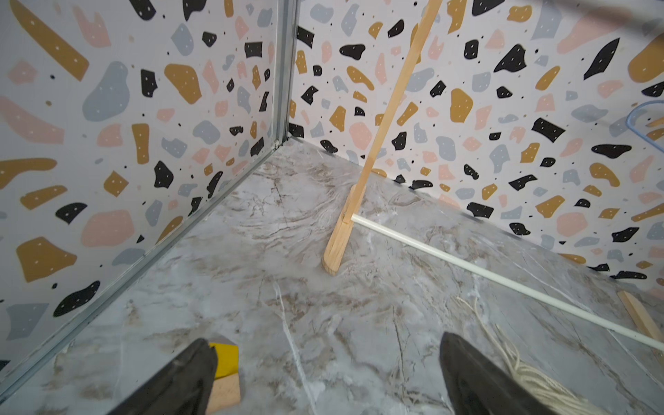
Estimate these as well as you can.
**Question:** How big is the gap between the gripper tips and the yellow block near (227, 350)? Round it. Tell me briefly.
**Answer:** About 22 cm straight-line.

**Question:** the wooden block near (224, 395) less than 10 cm from the end effector fingertips
True or false?
**Answer:** False

